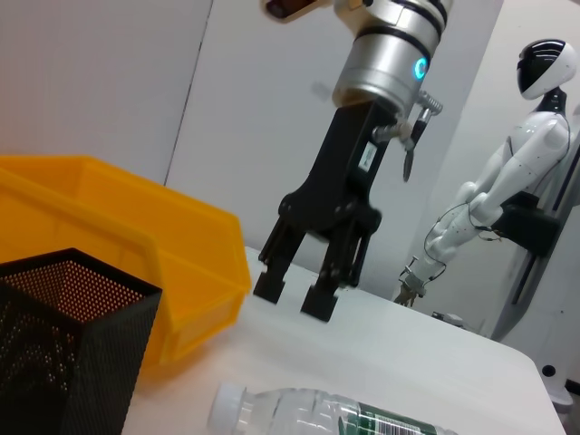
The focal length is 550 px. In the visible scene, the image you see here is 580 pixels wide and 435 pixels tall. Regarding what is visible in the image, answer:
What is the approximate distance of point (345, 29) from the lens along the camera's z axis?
31.91 inches

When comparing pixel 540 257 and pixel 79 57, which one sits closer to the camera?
pixel 79 57

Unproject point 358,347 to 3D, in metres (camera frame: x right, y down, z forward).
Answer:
(0.084, 0.144, 0.621)

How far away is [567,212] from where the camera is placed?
76.25 inches

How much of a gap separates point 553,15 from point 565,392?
1479mm

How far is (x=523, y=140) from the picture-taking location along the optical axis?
1.900m

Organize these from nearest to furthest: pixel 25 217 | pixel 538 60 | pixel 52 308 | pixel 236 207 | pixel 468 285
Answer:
1. pixel 52 308
2. pixel 25 217
3. pixel 236 207
4. pixel 538 60
5. pixel 468 285

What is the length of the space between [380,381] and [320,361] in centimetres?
6.3

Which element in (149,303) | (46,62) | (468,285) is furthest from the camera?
(468,285)

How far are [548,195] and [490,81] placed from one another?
638mm

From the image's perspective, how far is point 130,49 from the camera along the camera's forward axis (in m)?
0.671

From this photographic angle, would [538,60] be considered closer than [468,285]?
Yes

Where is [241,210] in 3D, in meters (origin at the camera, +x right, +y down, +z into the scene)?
(-0.068, -0.015, 0.888)

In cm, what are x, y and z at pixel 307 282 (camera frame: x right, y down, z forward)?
(3.4, 8.9, 78.0)

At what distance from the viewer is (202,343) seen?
1.549ft

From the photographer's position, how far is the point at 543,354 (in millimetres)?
2022

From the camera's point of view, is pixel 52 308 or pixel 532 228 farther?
pixel 532 228

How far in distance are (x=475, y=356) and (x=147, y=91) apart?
549 mm

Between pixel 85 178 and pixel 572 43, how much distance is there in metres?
2.322

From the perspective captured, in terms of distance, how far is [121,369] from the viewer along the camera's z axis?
0.326m

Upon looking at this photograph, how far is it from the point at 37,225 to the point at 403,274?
1776 millimetres

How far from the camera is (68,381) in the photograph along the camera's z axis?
28.3cm

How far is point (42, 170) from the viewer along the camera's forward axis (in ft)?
1.692
